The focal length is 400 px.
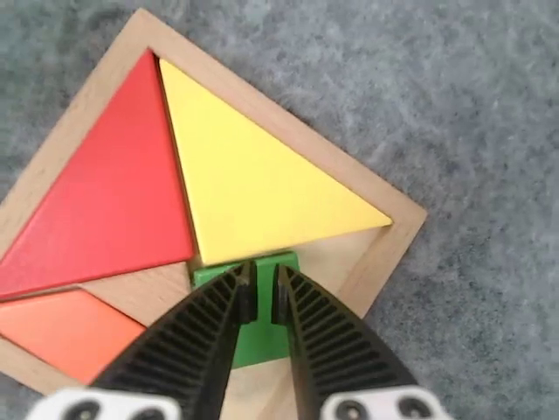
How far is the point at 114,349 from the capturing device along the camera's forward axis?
0.422 feet

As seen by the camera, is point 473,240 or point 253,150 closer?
point 253,150

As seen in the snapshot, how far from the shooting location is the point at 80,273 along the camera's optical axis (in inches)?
4.92

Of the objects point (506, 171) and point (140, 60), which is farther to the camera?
point (506, 171)

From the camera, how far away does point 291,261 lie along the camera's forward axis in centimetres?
13.7

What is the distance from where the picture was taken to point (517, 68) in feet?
0.504

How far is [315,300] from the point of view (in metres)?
0.107

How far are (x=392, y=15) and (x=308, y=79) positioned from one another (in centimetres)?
4.0

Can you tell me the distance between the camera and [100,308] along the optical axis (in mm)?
127

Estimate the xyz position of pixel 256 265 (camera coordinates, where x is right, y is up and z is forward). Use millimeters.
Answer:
(-6, -19, 128)

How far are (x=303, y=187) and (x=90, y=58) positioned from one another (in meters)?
0.083

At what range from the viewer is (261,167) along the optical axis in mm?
134

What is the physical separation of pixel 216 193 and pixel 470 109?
10.1 cm

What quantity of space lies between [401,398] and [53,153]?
0.118 metres

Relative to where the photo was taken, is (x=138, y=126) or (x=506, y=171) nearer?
(x=138, y=126)

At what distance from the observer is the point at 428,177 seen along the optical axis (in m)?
0.151

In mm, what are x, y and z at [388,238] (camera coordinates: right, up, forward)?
(41, -12, 144)

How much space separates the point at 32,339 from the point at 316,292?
0.297 ft

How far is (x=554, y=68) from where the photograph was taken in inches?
6.14

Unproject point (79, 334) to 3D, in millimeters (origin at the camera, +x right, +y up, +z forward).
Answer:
(-62, -41, 127)

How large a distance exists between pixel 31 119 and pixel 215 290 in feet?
0.278
